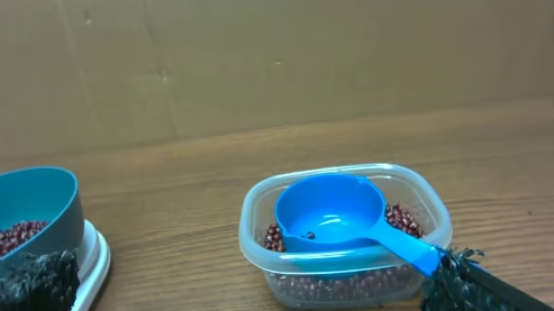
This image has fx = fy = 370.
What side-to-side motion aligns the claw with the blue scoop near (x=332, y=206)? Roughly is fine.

Estimate: 7 centimeters to the right.

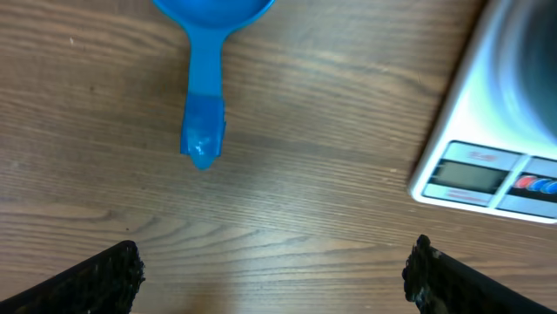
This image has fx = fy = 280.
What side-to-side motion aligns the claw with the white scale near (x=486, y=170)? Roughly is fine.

Estimate: 17 centimeters to the right.

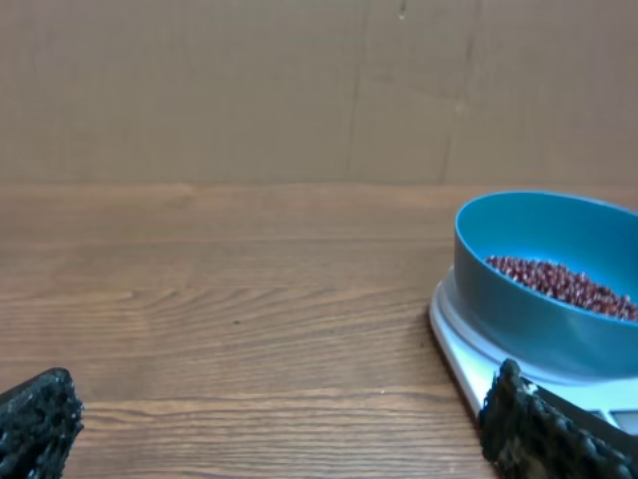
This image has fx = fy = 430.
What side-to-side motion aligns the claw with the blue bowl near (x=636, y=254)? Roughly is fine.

Estimate: 27 centimeters to the right.

